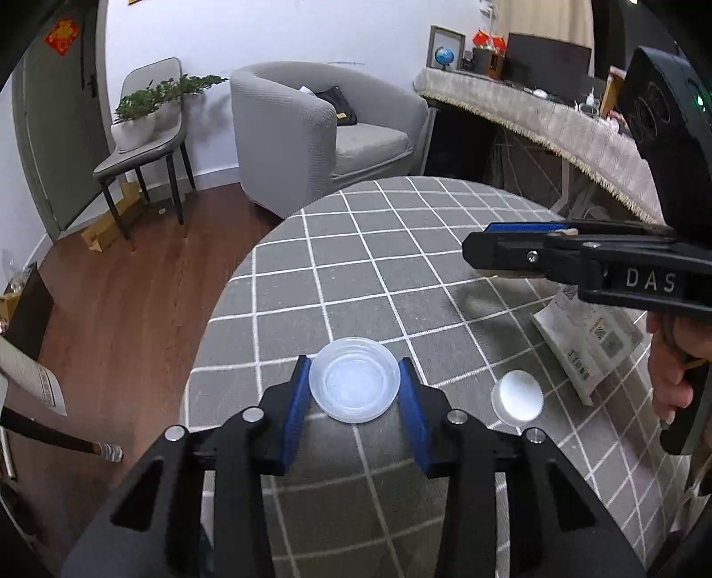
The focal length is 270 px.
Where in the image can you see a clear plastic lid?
(354,386)

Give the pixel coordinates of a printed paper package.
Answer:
(587,342)

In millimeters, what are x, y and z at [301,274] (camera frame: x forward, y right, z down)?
(177, -34, -13)

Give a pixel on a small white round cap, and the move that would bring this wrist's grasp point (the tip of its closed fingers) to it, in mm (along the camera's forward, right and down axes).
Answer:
(518, 396), offset (-13, 86, 19)

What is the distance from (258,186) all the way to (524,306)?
99.8cm

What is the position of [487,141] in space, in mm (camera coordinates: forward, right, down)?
(1334, 817, -936)

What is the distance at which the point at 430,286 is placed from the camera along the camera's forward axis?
0.180m

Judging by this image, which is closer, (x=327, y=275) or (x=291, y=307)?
(x=291, y=307)

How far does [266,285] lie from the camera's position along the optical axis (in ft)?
0.551

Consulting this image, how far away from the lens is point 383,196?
0.257 m

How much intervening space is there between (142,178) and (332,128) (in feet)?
3.840

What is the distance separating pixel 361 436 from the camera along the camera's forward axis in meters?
0.112

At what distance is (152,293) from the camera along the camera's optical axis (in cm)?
81.0

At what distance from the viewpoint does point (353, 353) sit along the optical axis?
5.25 inches

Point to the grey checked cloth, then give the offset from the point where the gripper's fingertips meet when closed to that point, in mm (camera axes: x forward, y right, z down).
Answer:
(356,248), offset (69, 2, -68)

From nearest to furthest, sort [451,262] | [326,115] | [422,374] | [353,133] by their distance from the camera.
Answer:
[422,374]
[451,262]
[326,115]
[353,133]

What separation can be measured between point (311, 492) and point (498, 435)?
78 millimetres

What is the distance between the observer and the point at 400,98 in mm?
955

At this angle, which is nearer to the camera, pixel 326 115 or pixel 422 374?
pixel 422 374

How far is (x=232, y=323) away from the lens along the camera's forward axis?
0.147m

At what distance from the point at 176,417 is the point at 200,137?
134.5 centimetres
